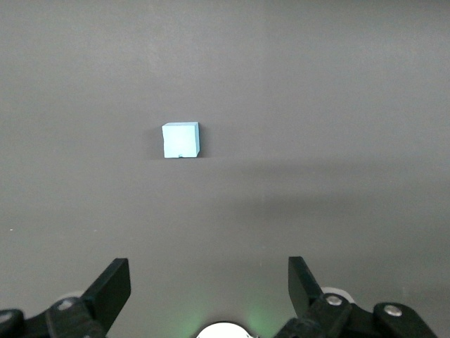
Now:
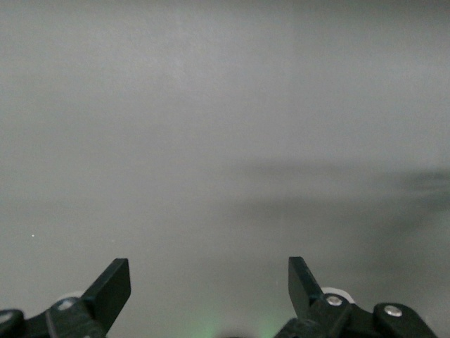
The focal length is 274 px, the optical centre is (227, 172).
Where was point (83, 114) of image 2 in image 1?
[58, 102]
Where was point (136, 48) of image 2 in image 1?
[109, 33]
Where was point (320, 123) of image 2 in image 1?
[295, 103]
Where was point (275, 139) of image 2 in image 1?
[252, 121]
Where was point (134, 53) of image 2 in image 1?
[107, 39]
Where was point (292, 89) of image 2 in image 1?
[266, 70]
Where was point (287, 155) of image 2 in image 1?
[265, 137]
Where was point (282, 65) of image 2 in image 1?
[255, 46]
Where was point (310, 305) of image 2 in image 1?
on the gripper
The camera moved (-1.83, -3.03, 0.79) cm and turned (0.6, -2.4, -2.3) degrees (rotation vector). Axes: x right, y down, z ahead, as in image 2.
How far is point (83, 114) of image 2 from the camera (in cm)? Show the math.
Same point in image 1: (58, 102)
Lens distortion: small
Corrected for the turn = (58, 102) rotated by (-0.6, 2.4, 2.3) degrees = (77, 100)
Shift in y = 100 − 114 = -14 px
Pixels from centre = 100 − 172 = -72 px
Depth = (focal length × move down − pixels from centre × move ahead) / shift = (274 × (-3.03) − (-72) × 0.79) / (-14) = (-830.22 − (-56.88)) / (-14) = -773.34 / (-14) = 55.2 cm
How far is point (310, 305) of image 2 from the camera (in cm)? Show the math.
Same point in image 1: it moves with the camera, so can't triangulate
Estimated depth ≈ 11.4 cm
